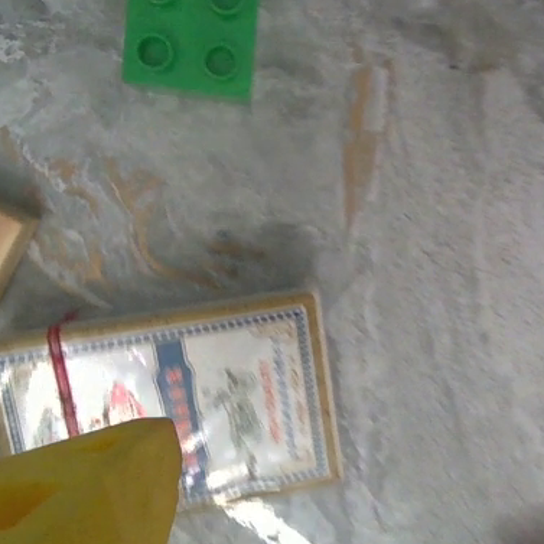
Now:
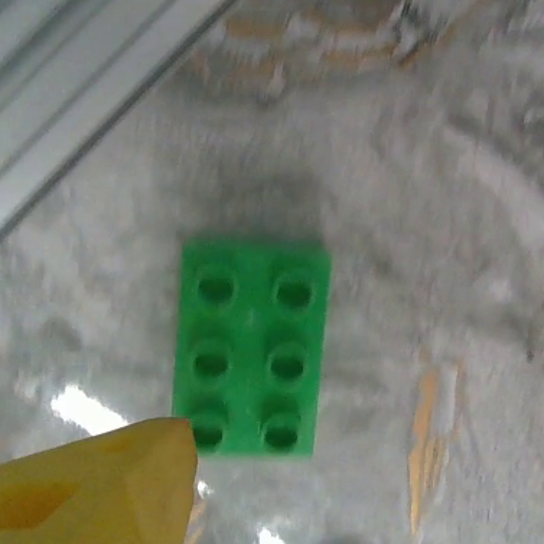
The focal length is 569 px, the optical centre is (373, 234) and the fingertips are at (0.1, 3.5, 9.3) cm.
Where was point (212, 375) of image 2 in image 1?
[159, 0]
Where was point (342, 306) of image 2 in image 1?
out of view
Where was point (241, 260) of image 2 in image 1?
out of view
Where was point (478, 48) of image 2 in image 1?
out of view
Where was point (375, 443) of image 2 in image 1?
[314, 133]
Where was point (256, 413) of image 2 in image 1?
[199, 46]
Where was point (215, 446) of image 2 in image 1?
[162, 71]
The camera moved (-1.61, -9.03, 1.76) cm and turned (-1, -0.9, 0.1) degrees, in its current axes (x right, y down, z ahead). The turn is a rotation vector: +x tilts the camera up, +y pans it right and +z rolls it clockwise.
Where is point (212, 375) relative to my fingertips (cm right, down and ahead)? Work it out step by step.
Same point in image 1: (159, 0)
Lens distortion: small
Without the rotation = (159, 0) rotated by (1, 0.9, -0.1) degrees = (167, -10)
Parallax in y = -10 - 375 = -385 px
Pixels from centre = -10 - 234 = -244 px
Depth = (focal length × move down - pixels from centre × move ahead) / parallax = (569 × (-9.03) - (-244) × 1.76) / (-385) = (-5138.07 - (-429.44)) / (-385) = -4708.63 / (-385) = 12.2 cm
Right of the camera = (x - centre x) × depth / focal length = (212 - 373) × 12.2 / 569 = -3.5 cm
Down from the camera = (y - centre y) × depth / focal length = (375 - 234) × 12.2 / 569 = 3.0 cm
Offset = (right, down, depth) - fingertips = (-3.5, 3.0, 12.2) - (0.1, 3.5, 9.3) = (-3.6, -0.5, 2.9) cm
Would the fingertips close on that exact spot? no
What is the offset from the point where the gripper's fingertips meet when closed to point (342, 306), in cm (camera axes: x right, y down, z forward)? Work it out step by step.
Same point in image 1: out of view, so can't triangulate
Depth by eye ≈ 14.6 cm
Right of the camera = (x - centre x) × depth / focal length = (342 - 373) × 14.6 / 569 = -0.8 cm
Down from the camera = (y - centre y) × depth / focal length = (306 - 234) × 14.6 / 569 = 1.8 cm
Offset = (right, down, depth) - fingertips = (-0.8, 1.8, 14.6) - (0.1, 3.5, 9.3) = (-0.9, -1.7, 5.3) cm
Would the fingertips close on that exact spot? no
